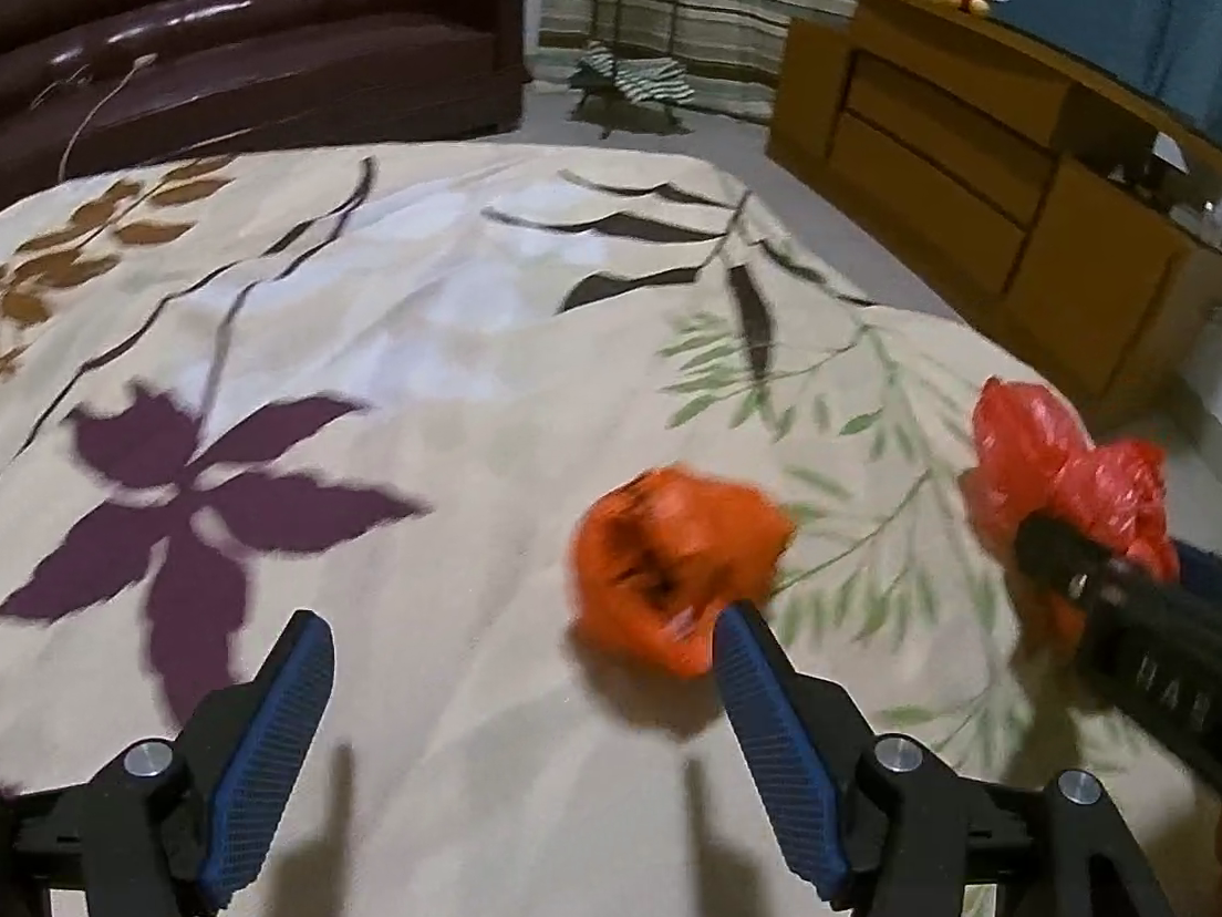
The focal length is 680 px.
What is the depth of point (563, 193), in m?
0.36
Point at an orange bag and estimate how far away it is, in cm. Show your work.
Pixel: (668, 547)
Endpoints: (642, 661), (702, 476)
Size in pixels = √((702 − 642)² + (661 − 476)²) = 194 px
Real size ≈ 4.2 cm
Depth = focal length × real size / size in pixels = 680 × 4.2 / 194 = 14.7 cm
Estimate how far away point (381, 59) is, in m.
1.60
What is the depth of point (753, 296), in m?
0.28
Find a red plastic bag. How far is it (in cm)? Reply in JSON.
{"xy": [1037, 457], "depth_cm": 15.4}
